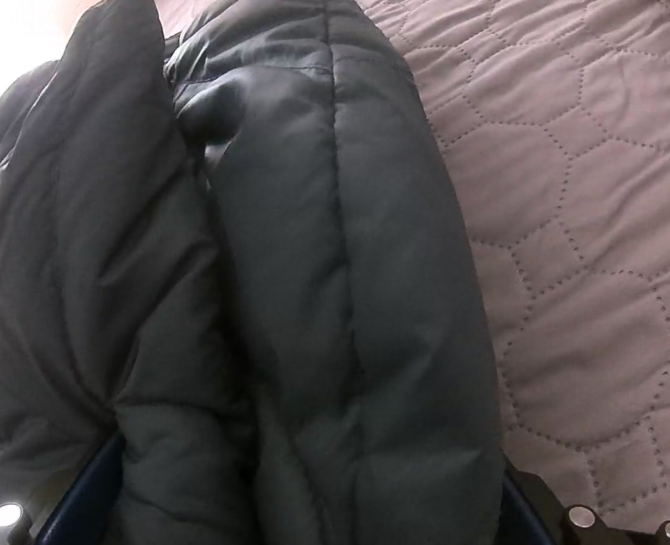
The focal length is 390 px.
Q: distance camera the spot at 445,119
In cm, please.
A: 15.4 cm
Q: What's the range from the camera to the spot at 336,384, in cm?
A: 7.5 cm
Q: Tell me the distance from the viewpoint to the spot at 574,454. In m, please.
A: 0.085 m
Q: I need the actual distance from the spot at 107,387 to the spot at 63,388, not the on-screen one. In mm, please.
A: 18 mm
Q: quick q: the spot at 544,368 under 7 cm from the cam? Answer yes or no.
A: No
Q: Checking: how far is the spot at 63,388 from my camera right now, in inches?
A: 3.4 in
